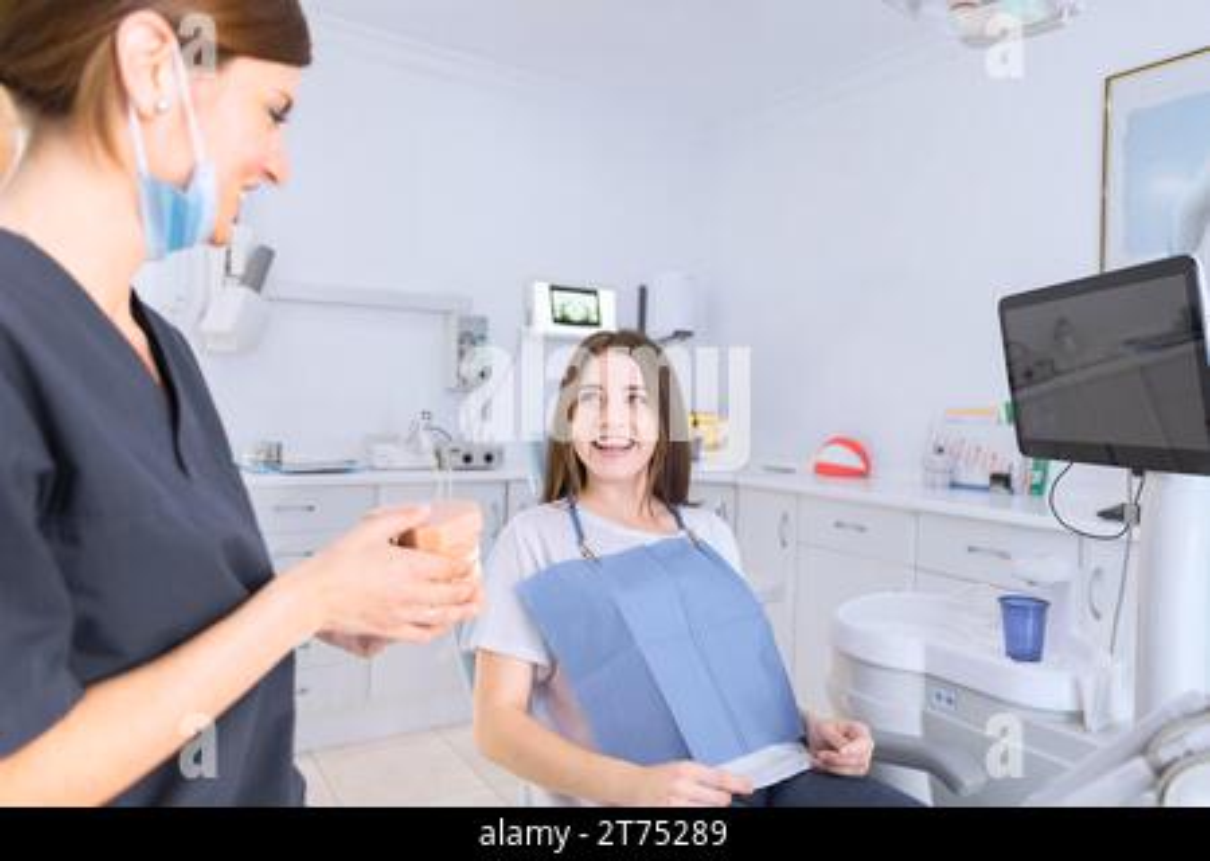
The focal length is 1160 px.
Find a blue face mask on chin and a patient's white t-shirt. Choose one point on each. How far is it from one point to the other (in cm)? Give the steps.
Blue face mask on chin: pixel (170, 200), depth ≈ 105.2 cm
Patient's white t-shirt: pixel (528, 641), depth ≈ 156.2 cm
Gap in the image plane ≈ 57.4 cm
Depth gap = 156.2 - 105.2 = 51.0 cm
Total distance = √(gap in the image plane² + depth gap²) = √(57.4² + 51.0²) = 76.8 cm
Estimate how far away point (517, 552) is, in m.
1.626
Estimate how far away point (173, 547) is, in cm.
100.8
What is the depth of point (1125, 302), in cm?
128.5
